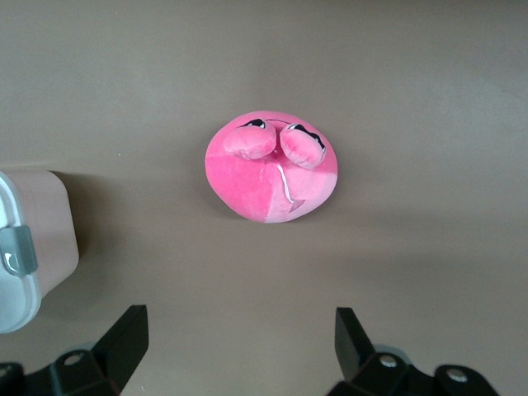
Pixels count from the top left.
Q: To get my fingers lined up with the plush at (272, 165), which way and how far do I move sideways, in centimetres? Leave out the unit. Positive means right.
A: +2.1
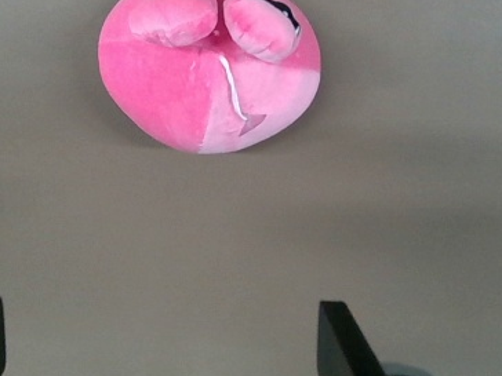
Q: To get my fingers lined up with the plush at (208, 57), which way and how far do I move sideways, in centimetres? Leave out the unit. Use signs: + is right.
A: +1.8
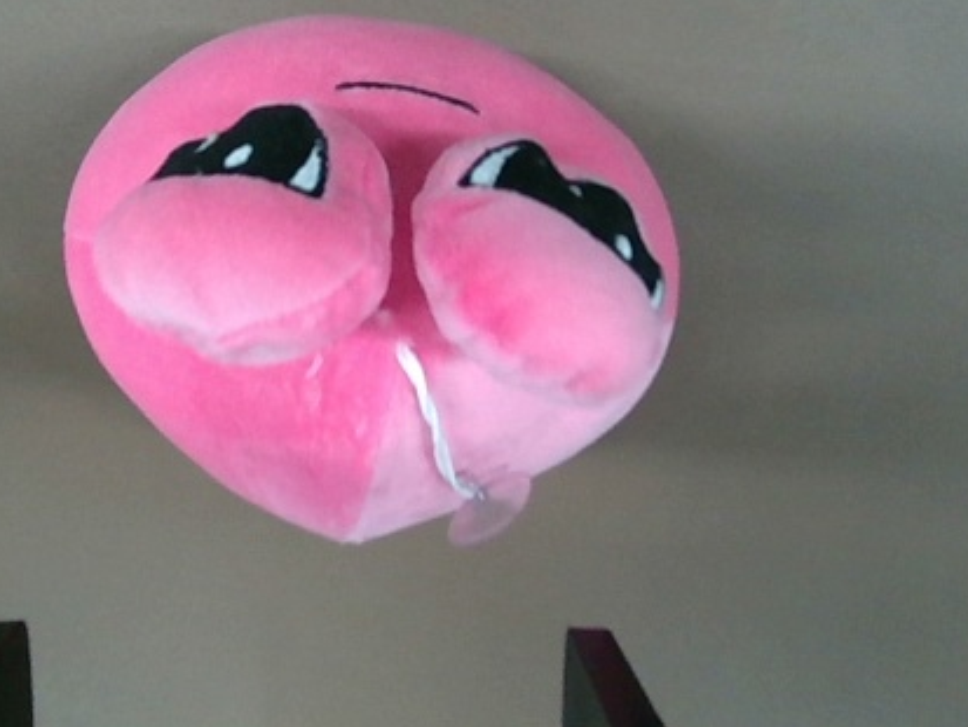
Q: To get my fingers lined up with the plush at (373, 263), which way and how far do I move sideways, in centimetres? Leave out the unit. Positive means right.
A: +1.2
